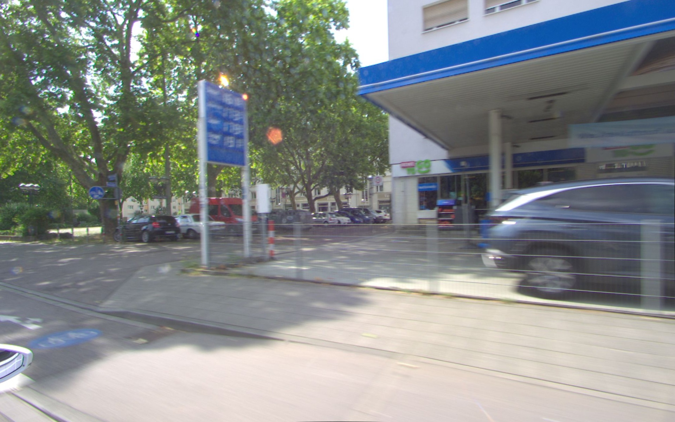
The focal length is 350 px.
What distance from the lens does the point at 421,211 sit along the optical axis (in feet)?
63.9

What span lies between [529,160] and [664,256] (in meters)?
14.1

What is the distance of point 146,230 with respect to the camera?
17582 millimetres

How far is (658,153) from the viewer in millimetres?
14499

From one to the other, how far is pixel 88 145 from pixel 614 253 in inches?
1240

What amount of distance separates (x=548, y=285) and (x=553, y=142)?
14114 millimetres

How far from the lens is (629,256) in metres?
4.22

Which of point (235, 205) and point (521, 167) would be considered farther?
point (235, 205)

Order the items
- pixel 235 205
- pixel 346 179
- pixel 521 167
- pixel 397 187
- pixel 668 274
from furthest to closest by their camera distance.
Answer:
pixel 346 179
pixel 235 205
pixel 397 187
pixel 521 167
pixel 668 274

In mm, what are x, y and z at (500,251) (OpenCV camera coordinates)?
(2305, 462, 4910)

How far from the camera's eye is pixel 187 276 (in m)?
7.45

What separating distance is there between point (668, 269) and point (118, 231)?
2174cm

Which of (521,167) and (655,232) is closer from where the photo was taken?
(655,232)

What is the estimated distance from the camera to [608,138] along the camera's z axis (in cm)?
966

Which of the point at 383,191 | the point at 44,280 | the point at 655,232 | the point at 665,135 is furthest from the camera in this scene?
the point at 383,191

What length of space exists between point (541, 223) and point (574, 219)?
0.40 m

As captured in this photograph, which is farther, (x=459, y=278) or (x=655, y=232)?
(x=459, y=278)

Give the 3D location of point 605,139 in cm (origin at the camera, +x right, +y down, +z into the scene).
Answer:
(752, -211, 970)

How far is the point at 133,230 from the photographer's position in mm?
18296

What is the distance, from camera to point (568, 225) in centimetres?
477

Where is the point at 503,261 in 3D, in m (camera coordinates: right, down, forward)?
(2.47, 0.62, 5.15)

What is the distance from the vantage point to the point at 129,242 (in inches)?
696

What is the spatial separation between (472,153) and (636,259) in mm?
14037
